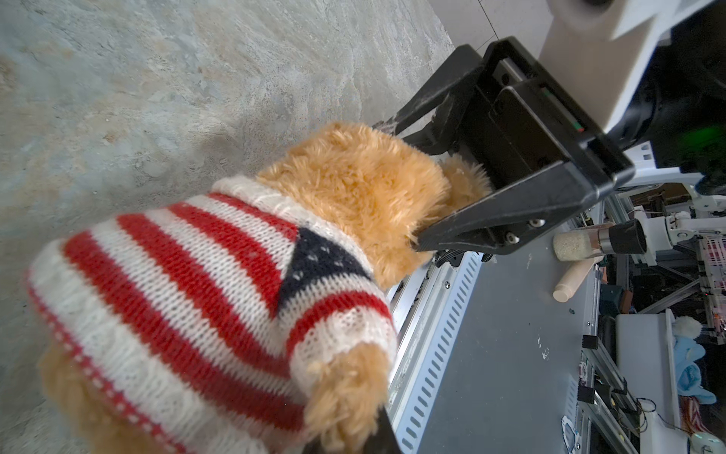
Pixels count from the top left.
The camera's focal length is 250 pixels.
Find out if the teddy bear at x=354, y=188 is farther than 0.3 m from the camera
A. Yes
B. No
B
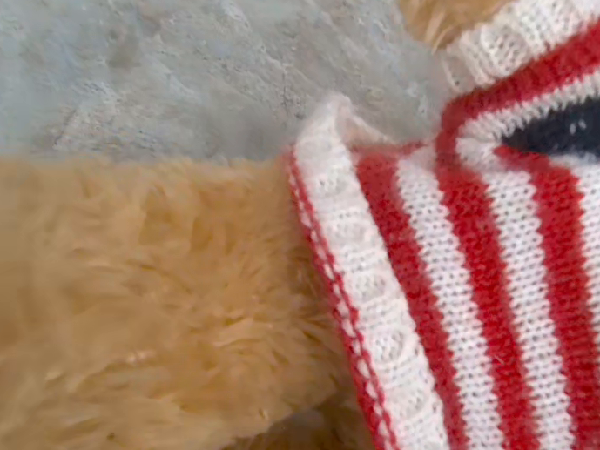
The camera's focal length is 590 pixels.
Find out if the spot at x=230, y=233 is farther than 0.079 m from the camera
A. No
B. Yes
B
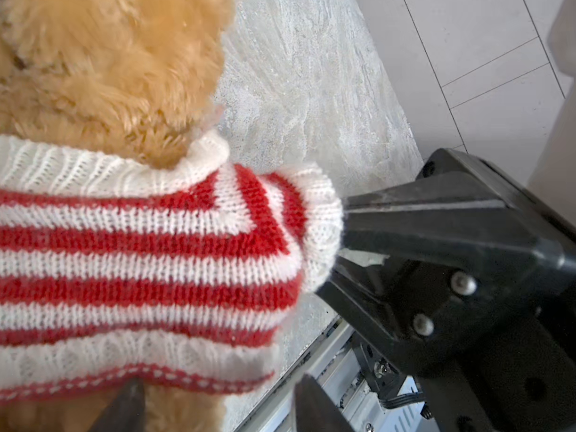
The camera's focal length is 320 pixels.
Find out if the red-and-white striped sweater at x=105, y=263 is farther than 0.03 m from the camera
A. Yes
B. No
A
